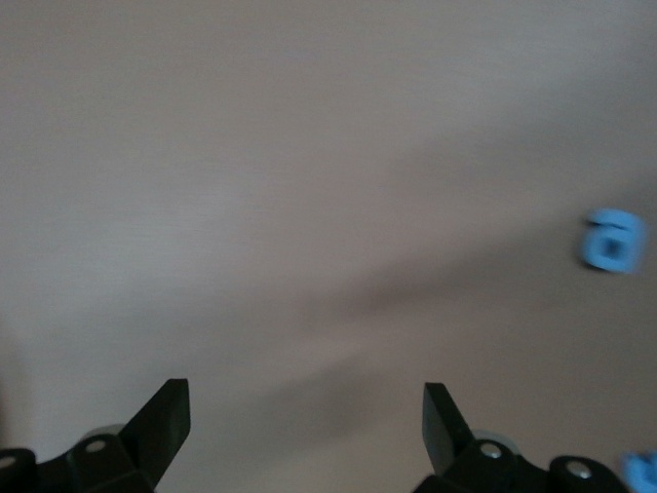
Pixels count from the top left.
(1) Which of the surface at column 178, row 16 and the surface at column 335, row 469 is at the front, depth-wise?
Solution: The surface at column 178, row 16.
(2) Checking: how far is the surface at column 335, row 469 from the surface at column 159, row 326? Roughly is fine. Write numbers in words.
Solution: Fifteen centimetres.
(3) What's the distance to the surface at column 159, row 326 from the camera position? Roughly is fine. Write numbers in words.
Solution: Twenty-five centimetres.
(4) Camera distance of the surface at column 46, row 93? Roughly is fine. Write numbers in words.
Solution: Twenty-four centimetres.
